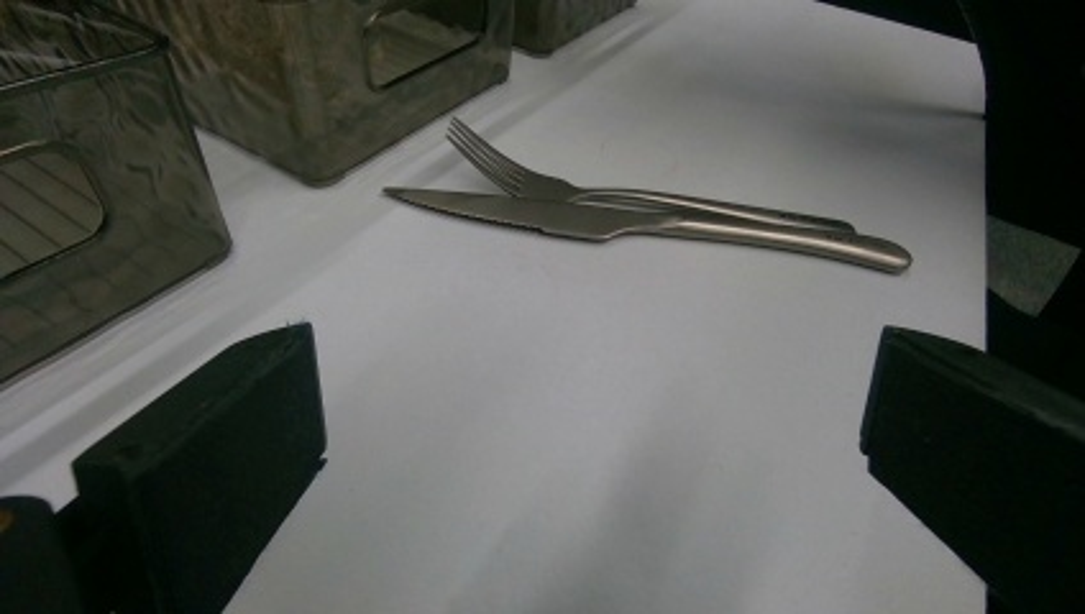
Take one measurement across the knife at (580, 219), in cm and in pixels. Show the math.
Real size ≈ 22.0 cm
Opposite edges: (402, 200), (910, 255)
Size in pixels = √((910 - 402)² + (255 - 200)²) = 511 px
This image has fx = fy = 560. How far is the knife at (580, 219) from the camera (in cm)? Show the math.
Distance from the camera = focal length × real size / size in pixels = 560 × 22.0 / 511 = 24.1 cm
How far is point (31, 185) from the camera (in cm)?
20.8
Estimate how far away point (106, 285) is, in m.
0.170
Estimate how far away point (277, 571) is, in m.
0.137
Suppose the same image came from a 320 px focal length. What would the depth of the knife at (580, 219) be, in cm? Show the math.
Distance from the camera = focal length × real size / size in pixels = 320 × 22.0 / 511 = 13.8 cm
